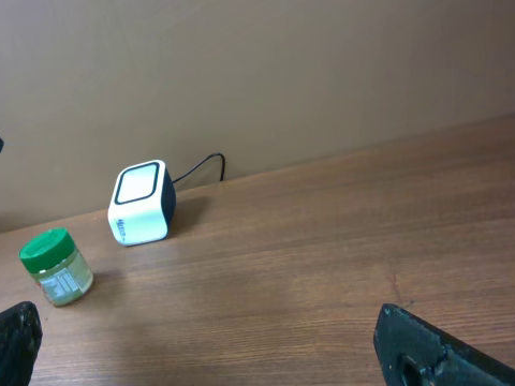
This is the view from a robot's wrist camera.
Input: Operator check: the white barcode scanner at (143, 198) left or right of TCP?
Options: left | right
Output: left
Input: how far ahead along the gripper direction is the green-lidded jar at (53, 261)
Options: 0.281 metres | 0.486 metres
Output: 0.281 metres
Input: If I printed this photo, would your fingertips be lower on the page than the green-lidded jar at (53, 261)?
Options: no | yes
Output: yes
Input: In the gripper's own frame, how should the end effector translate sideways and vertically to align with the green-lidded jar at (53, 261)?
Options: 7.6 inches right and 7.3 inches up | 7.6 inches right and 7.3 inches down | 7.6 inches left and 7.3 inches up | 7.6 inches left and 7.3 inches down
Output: 7.6 inches left and 7.3 inches down
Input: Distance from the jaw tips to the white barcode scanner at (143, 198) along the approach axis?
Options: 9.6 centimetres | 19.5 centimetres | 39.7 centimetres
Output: 39.7 centimetres
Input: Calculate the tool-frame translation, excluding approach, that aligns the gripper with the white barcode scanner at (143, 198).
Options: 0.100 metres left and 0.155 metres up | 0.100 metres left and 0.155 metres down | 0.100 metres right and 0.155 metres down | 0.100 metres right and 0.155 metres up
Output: 0.100 metres left and 0.155 metres down
